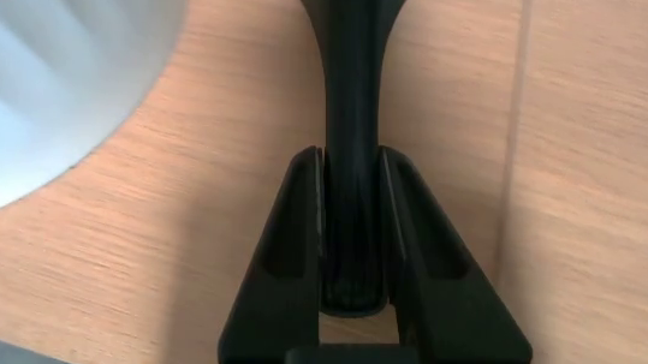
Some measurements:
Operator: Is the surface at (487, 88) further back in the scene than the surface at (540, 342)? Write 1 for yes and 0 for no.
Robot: 1
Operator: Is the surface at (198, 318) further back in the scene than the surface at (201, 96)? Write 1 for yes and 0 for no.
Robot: 0
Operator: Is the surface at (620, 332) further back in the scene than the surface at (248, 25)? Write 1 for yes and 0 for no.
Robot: 0
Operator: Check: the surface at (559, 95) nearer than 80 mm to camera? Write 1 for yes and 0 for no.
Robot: 0
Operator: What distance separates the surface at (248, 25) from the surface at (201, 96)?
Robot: Roughly 37 mm in a straight line.
